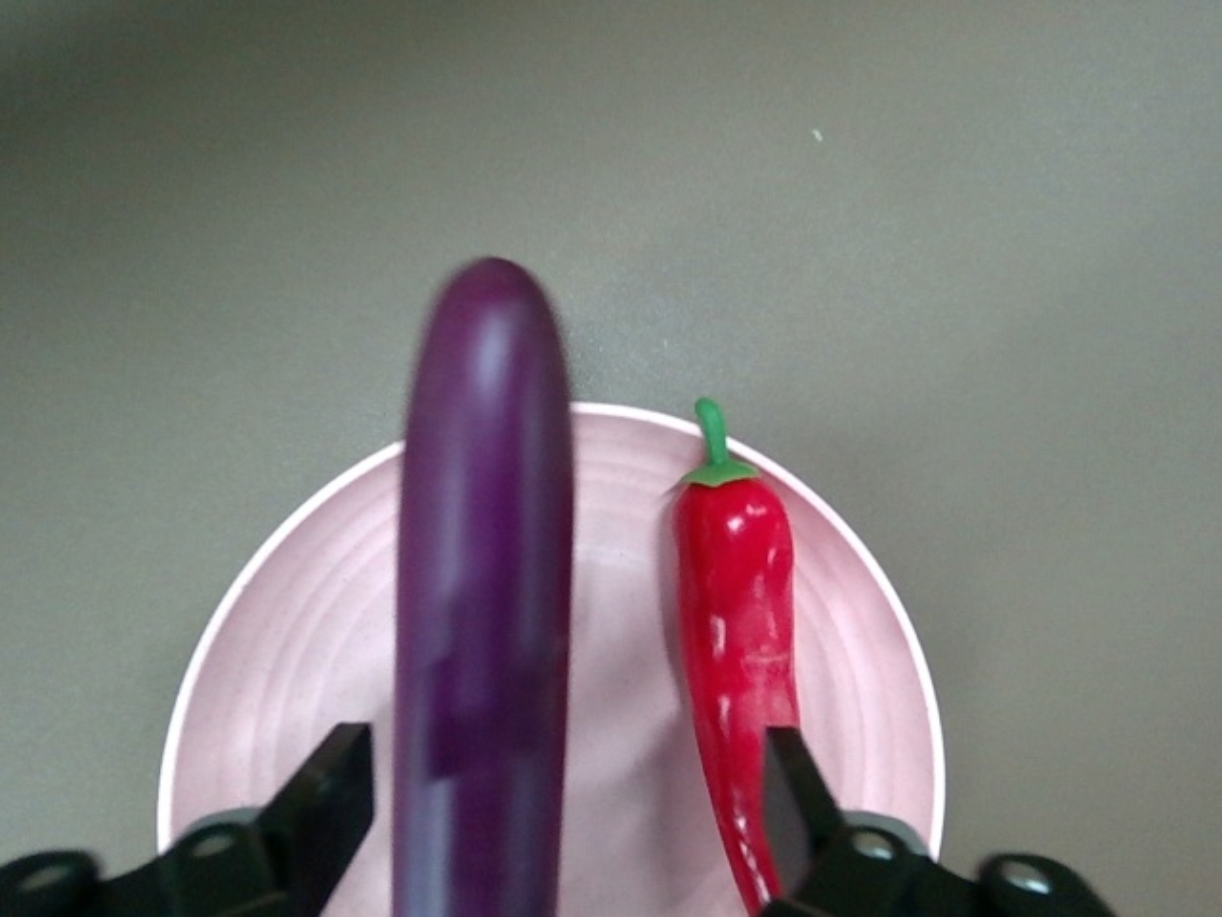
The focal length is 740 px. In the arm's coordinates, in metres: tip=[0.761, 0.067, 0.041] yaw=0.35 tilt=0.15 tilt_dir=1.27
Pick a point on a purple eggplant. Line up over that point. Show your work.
Purple eggplant: at (485, 511)
Where the gripper would land: (569, 732)
Error right in the image ≈ -0.018 m
Error up in the image ≈ 0.053 m
Image right, in the arm's axes = (cos(yaw), sin(yaw)) = (cos(0.35), sin(0.35)) = (0.939, 0.343)
Image up, in the arm's axes = (-sin(yaw), cos(yaw)) = (-0.343, 0.939)
Move = error right × image right + error up × image up = -0.018 × (0.939, 0.343) + 0.053 × (-0.343, 0.939) = (-0.035, 0.044) m
New position = tip + move = (0.761, 0.067) + (-0.035, 0.044) = (0.726, 0.111) m
Length of the move = √((-0.035)² + 0.044²) = 0.056 m
Lined up before moving (within 0.02 m)? 0.056 ≥ 0.02, so no
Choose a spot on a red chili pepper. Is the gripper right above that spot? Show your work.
Red chili pepper: at (732, 524)
Where the gripper would land: (569, 732)
Error right in the image ≈ 0.042 m
Error up in the image ≈ 0.048 m
Image right, in the arm's axes = (cos(yaw), sin(yaw)) = (cos(0.35), sin(0.35)) = (0.939, 0.343)
Image up, in the arm's axes = (-sin(yaw), cos(yaw)) = (-0.343, 0.939)
Move = error right × image right + error up × image up = 0.042 × (0.939, 0.343) + 0.048 × (-0.343, 0.939) = (0.023, 0.059) m
New position = tip + move = (0.761, 0.067) + (0.023, 0.059) = (0.784, 0.126) m
Length of the move = √(0.023² + 0.059²) = 0.063 m
Lined up (within 0.02 m)? 0.063 ≥ 0.02, so no
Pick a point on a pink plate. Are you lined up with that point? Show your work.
Pink plate: at (294, 654)
Where the gripper would land: (569, 732)
Error right in the image ≈ -0.071 m
Error up in the image ≈ 0.015 m
Image right, in the arm's axes = (cos(yaw), sin(yaw)) = (cos(0.35), sin(0.35)) = (0.939, 0.343)
Image up, in the arm's axes = (-sin(yaw), cos(yaw)) = (-0.343, 0.939)
Move = error right × image right + error up × image up = -0.071 × (0.939, 0.343) + 0.015 × (-0.343, 0.939) = (-0.072, -0.010) m
New position = tip + move = (0.761, 0.067) + (-0.072, -0.010) = (0.689, 0.057) m
Length of the move = √((-0.072)² + (-0.010)²) = 0.073 m
Lined up (within 0.02 m)? 0.073 ≥ 0.02, so no
